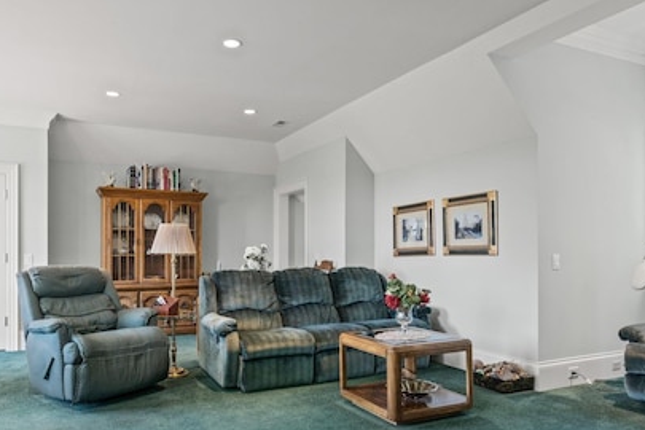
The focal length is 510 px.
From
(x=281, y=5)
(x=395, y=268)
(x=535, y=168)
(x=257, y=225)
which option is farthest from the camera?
(x=257, y=225)

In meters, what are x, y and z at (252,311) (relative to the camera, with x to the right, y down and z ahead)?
(-0.64, 0.88, 4.53)

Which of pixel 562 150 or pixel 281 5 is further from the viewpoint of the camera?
pixel 562 150

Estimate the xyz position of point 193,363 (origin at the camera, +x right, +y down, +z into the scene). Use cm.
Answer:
(-126, 146, 481)

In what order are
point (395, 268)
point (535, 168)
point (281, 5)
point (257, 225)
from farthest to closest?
point (257, 225) > point (395, 268) > point (535, 168) > point (281, 5)

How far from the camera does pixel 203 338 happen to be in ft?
14.3

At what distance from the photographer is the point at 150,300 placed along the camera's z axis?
6.44m

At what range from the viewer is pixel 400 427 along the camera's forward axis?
3077 millimetres

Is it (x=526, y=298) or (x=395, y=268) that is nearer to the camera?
(x=526, y=298)

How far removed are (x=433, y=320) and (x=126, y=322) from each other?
2.93 metres

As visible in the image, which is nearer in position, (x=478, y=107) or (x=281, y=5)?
(x=281, y=5)

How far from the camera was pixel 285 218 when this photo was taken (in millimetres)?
7643

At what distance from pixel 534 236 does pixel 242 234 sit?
14.6 feet

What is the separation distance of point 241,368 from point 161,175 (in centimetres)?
371

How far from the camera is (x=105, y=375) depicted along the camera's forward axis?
3.42 m

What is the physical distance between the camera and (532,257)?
4142mm

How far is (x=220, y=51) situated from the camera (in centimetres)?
398

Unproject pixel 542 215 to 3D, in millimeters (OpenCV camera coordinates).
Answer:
(1747, 17, 4160)

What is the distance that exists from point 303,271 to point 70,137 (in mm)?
3446

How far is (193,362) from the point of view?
4876 millimetres

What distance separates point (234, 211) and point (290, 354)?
3.82m

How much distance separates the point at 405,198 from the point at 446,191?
63 centimetres

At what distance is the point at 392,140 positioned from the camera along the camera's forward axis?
5.47 metres
